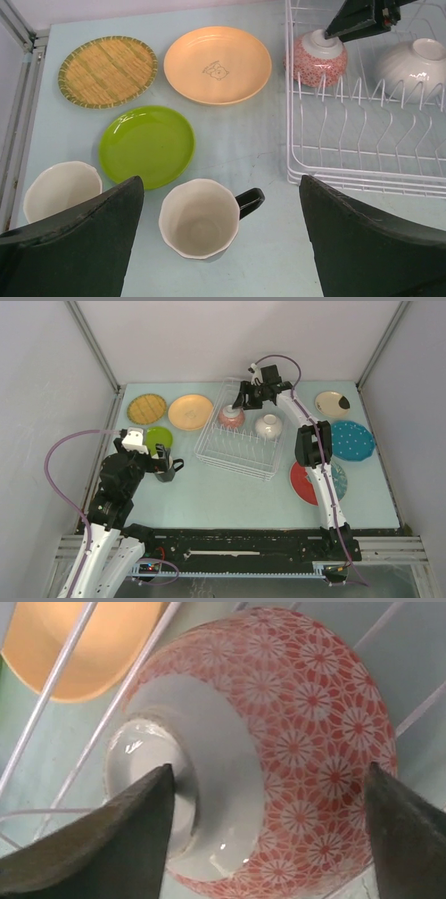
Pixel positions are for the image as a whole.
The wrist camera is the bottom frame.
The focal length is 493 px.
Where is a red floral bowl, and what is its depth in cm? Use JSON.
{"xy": [289, 744], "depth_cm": 13.9}
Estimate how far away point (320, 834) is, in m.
0.143
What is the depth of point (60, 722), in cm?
33.3
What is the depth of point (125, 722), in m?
0.155
